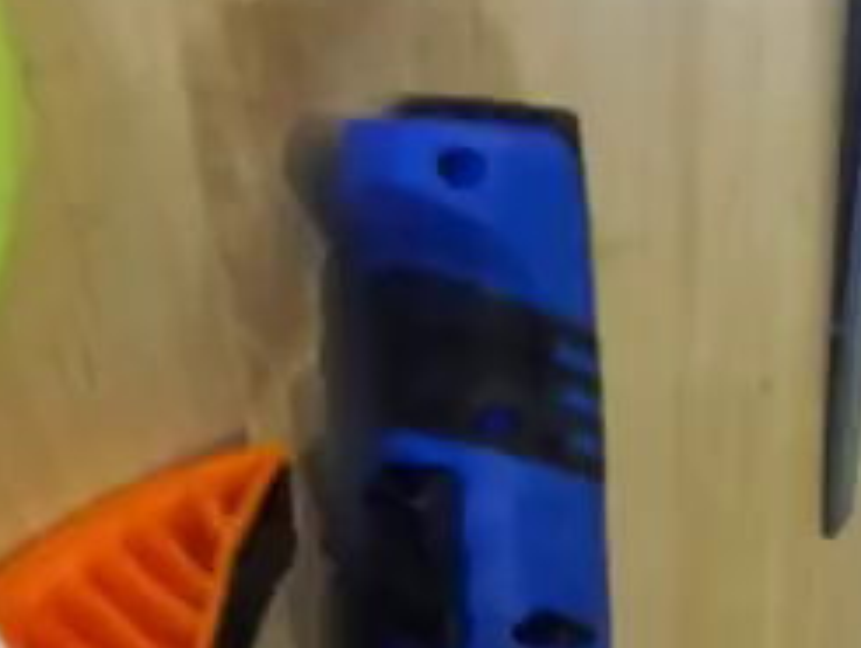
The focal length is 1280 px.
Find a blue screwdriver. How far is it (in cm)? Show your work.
Location: (463, 516)
Edges: (322, 534), (602, 525)
Span in the image = √((602 − 322)² + (534 − 525)²) = 280 px
Physical span ≈ 4.9 cm
Depth = focal length × physical span / span in the image = 1280 × 4.9 / 280 = 22.4 cm
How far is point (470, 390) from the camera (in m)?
0.199
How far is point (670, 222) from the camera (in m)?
0.299
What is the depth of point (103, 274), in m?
0.175
